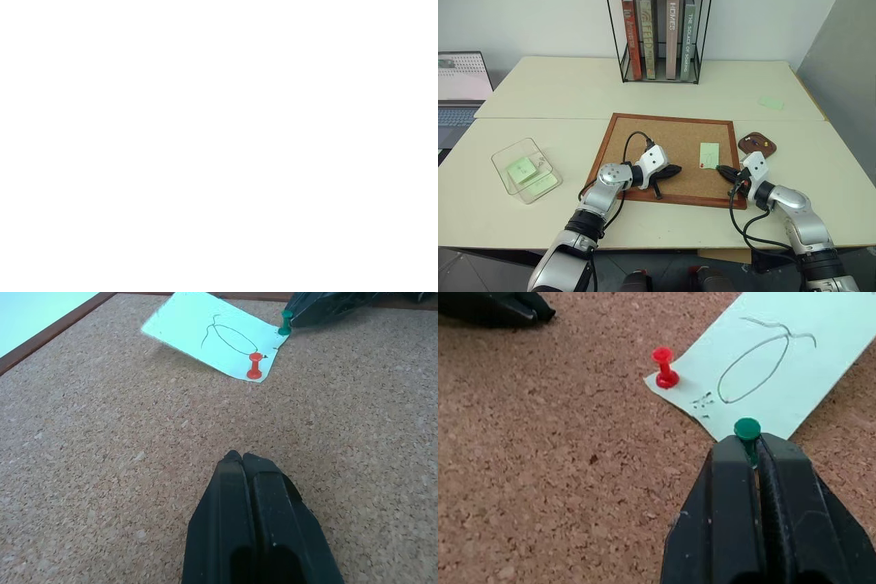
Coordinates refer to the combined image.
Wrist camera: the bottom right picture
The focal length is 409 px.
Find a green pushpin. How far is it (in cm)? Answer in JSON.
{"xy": [747, 429], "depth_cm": 10.4}
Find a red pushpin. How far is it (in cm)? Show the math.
Pixel: (667, 380)
Endpoints: (662, 347), (668, 388)
Apparent size = √((668 - 662)² + (388 - 347)²) = 41 px
True size ≈ 1.4 cm
Depth = focal length × true size / apparent size = 409 × 1.4 / 41 = 14.0 cm
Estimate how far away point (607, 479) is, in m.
0.109
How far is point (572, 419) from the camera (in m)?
0.123
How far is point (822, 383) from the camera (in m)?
0.119
